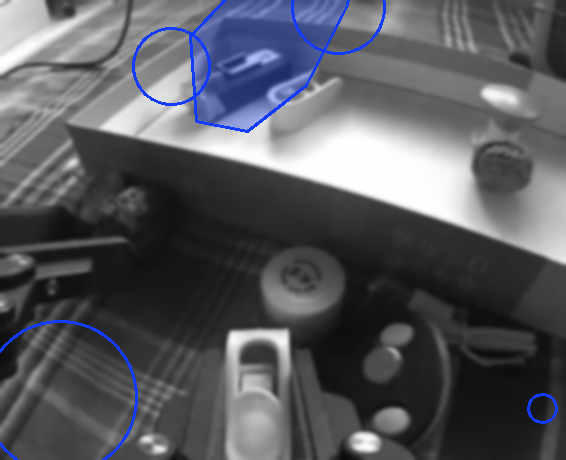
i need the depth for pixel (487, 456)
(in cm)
Close to 10.5 centimetres.
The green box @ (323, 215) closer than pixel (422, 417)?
no
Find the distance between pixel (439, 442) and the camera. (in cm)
Its depth is about 11.0 centimetres.
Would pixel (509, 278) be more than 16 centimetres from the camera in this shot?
no
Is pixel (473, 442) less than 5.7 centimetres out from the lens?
no
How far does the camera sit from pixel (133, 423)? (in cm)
Around 11.8 centimetres.
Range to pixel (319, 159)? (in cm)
Around 20.0 centimetres.
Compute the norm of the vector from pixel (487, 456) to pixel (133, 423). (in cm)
Somewhere around 11.2 centimetres.
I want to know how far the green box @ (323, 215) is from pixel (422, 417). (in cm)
I get 7.3 centimetres.
